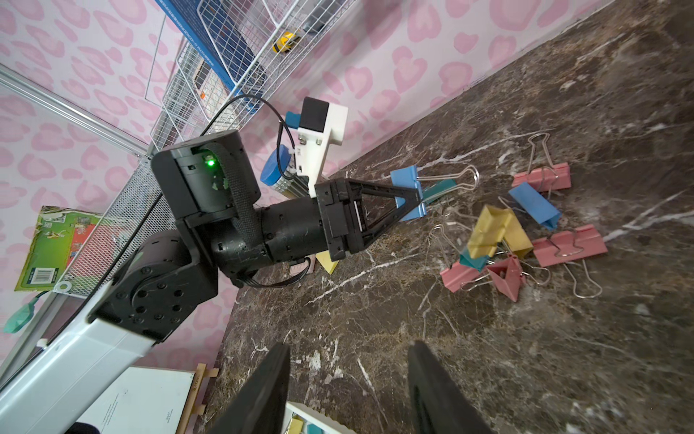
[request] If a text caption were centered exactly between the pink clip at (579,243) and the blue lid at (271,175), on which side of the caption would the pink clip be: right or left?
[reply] Right.
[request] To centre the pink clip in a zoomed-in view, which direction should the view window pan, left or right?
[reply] Right.
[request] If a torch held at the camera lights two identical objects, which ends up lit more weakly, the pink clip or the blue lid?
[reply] The blue lid.
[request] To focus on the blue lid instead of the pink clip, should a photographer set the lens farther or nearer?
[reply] Farther.
